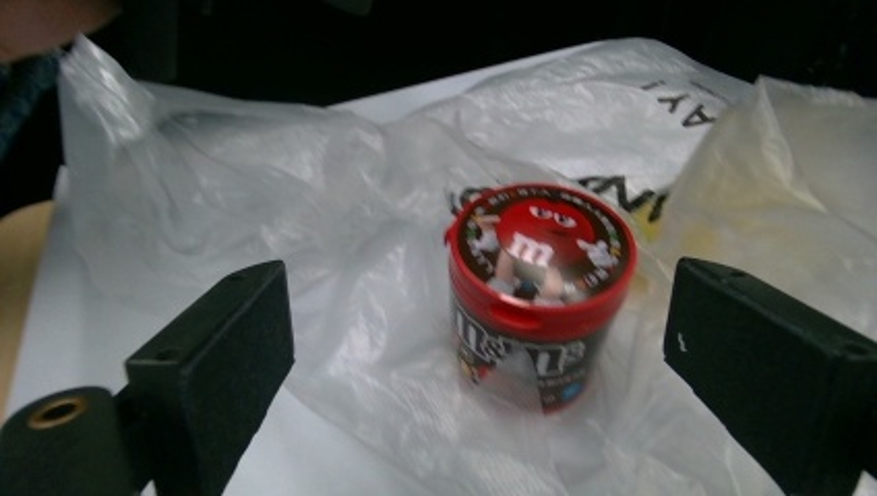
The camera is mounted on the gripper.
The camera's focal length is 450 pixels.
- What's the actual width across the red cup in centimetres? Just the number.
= 5.7
